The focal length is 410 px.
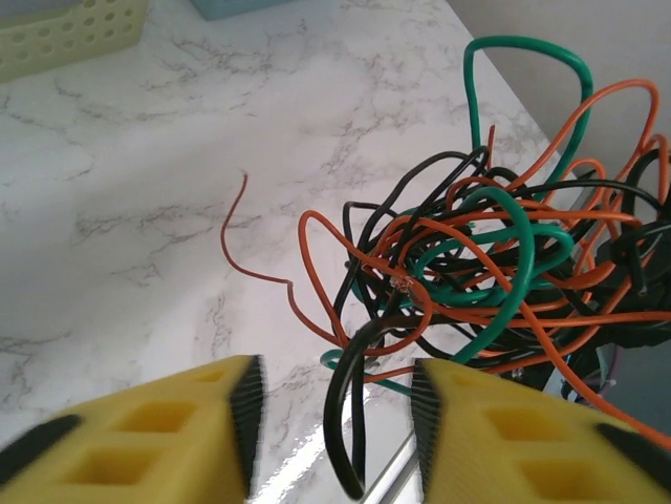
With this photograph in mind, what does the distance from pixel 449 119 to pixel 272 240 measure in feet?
0.940

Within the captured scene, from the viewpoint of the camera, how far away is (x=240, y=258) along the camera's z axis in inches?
11.92

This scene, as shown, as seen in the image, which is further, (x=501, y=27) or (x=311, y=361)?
(x=501, y=27)

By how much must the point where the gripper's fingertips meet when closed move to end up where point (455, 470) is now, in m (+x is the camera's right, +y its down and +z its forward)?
(0.018, 0.005, -0.032)

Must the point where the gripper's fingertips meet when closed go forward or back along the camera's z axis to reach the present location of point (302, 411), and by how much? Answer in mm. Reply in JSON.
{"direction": "forward", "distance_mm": 192}

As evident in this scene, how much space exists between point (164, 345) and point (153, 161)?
13.3cm

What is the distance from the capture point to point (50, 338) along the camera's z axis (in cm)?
23.3

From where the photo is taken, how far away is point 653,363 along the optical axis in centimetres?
51.4

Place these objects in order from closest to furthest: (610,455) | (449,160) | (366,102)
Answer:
(610,455) < (366,102) < (449,160)

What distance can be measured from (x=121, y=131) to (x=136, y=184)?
0.042 m

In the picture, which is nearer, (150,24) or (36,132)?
(36,132)

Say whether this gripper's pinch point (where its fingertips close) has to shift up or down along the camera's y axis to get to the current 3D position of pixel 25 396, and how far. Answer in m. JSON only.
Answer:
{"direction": "down", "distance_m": 0.049}

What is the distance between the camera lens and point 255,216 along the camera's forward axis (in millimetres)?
320

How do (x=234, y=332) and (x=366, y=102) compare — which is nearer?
(x=234, y=332)

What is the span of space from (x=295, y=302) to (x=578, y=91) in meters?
0.541

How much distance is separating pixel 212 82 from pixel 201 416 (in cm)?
33.3

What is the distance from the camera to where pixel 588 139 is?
1.996 feet

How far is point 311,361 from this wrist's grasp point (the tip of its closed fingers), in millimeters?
215

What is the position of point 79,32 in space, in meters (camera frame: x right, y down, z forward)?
(-0.167, -0.144, 0.266)

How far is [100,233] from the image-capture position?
263mm

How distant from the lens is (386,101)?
1.439ft

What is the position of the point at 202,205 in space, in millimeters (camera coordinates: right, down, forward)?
(-97, -34, 303)

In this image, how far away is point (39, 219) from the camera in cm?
25.0

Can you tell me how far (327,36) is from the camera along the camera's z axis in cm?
42.9

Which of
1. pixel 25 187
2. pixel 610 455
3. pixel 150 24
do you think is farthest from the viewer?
pixel 150 24

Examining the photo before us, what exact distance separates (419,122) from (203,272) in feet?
0.970

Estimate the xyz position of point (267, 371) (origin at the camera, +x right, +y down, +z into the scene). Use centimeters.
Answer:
(-4.6, 8.4, 28.5)
